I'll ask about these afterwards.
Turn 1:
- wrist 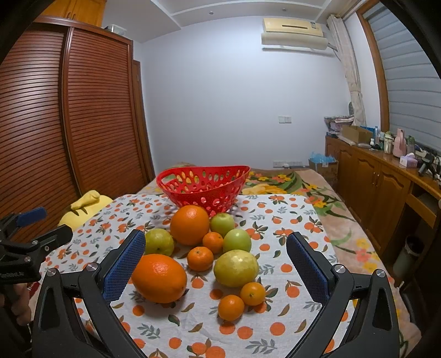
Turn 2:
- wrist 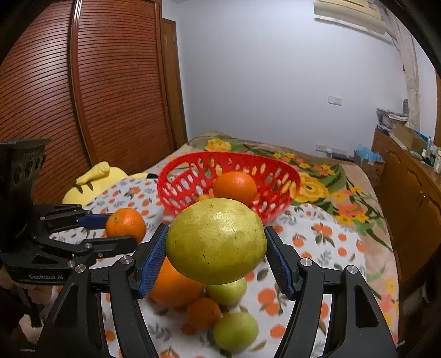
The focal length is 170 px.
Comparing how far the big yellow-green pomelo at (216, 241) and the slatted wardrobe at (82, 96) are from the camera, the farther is the slatted wardrobe.
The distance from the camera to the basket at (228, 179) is 0.33 m.
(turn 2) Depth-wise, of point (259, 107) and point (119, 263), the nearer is point (119, 263).
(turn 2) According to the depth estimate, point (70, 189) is 0.57 m from the camera.
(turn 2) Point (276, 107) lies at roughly 1.78 m from the camera.
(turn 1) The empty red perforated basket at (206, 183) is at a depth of 0.55 m.
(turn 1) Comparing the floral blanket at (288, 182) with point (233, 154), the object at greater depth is point (233, 154).
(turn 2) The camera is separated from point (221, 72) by 1.80 m.
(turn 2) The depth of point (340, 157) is 1.60 m.
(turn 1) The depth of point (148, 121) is 2.34 m.
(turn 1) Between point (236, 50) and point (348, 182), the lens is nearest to point (348, 182).
